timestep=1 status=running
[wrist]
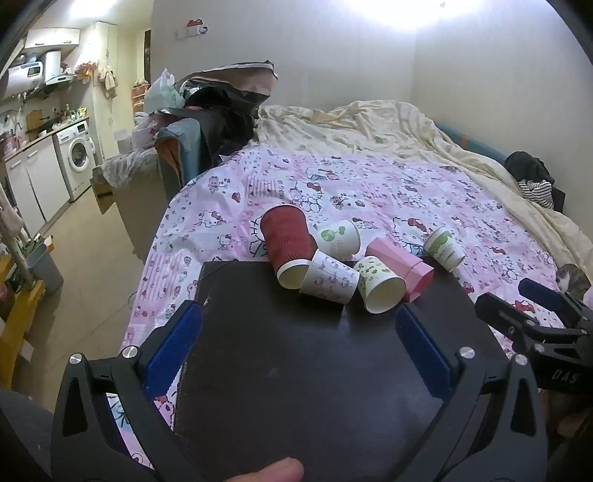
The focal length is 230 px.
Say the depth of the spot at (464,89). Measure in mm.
about 977 mm
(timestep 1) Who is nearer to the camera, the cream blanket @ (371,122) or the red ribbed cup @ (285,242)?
the red ribbed cup
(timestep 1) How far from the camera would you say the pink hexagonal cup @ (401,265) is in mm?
about 339 mm
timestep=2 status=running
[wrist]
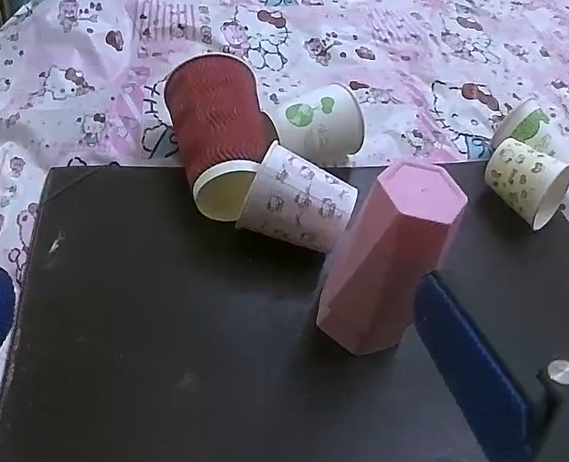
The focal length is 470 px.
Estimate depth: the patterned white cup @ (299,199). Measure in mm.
about 326 mm
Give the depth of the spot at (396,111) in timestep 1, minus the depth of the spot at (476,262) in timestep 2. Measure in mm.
981 mm
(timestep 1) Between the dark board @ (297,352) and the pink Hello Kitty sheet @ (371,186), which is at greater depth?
the pink Hello Kitty sheet
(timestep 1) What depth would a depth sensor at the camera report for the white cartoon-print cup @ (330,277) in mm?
about 306 mm
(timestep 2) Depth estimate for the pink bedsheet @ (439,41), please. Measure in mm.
about 625 mm
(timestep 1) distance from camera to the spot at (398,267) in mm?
about 342 mm
